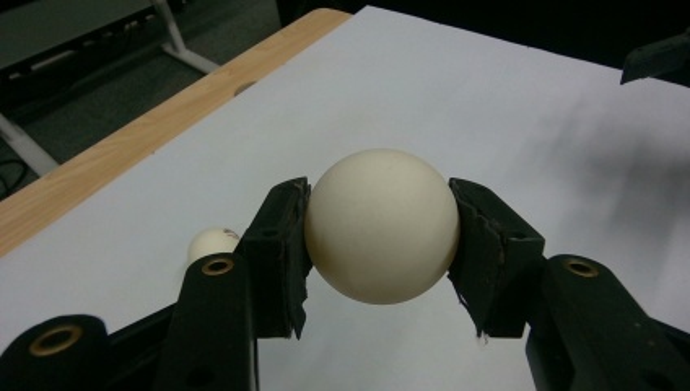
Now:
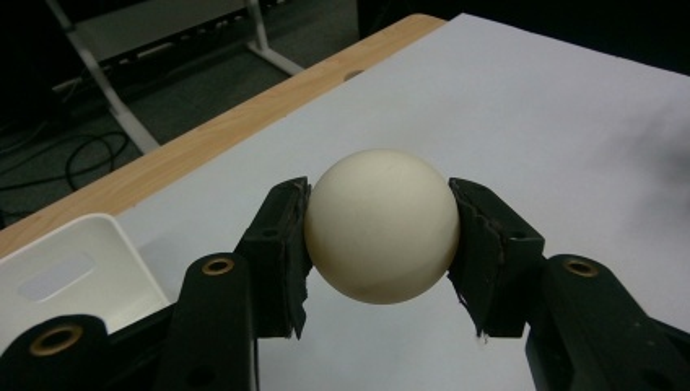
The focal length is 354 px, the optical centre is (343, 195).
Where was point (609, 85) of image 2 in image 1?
[523, 79]
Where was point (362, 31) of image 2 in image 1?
[284, 25]
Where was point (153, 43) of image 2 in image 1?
[44, 53]
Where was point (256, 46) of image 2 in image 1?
[171, 48]
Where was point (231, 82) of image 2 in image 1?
[147, 90]
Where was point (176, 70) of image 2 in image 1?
[81, 82]
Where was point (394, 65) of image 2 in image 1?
[290, 74]
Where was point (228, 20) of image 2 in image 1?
[138, 20]
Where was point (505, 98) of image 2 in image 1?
[414, 104]
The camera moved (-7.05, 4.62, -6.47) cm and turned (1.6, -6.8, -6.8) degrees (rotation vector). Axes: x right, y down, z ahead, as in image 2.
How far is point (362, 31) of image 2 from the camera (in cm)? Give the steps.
In image 1: (284, 25)
Lens distortion: small
Corrected for the turn = (284, 25) rotated by (-1.6, 6.8, 6.8) degrees = (346, 35)
Parallax in x = 346 - 362 = -16 px
Pixels from centre = 346 - 343 = 3 px
Depth = (focal length * move right - pixels from centre * move ahead) / parallax = (354 * (-7.05) - 3 * (-6.47)) / (-16) = (-2495.7 - (-19.41)) / (-16) = -2476.29 / (-16) = 154.8 cm
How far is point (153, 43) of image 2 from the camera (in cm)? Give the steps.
In image 1: (44, 53)
Lens distortion: small
Corrected for the turn = (44, 53) rotated by (-1.6, 6.8, 6.8) degrees = (128, 47)
Parallax in x = 128 - 153 = -25 px
Pixels from centre = 128 - 343 = -215 px
Depth = (focal length * move right - pixels from centre * move ahead) / parallax = (354 * (-7.05) - (-215) * (-6.47)) / (-25) = (-2495.7 - 1391.05) / (-25) = -3886.75 / (-25) = 155.5 cm
